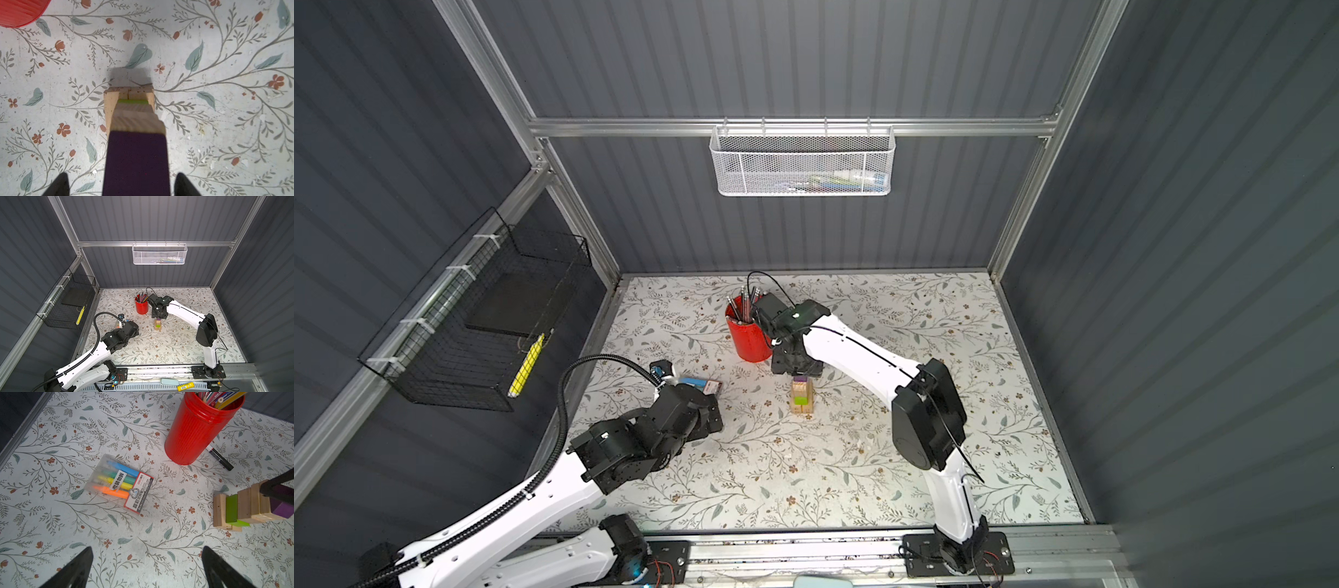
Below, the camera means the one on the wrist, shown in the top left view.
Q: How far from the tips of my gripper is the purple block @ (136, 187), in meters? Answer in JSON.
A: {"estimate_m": 0.020}
